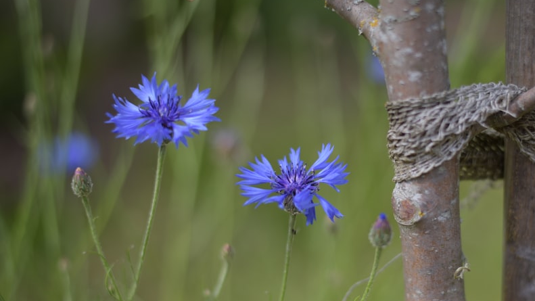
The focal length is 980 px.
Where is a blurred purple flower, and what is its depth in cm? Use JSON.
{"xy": [68, 153], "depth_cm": 64.7}
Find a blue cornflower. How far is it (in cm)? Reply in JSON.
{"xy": [161, 113], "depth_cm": 38.2}
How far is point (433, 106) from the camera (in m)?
0.365
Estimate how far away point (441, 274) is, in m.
0.377
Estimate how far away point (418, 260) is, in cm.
37.8
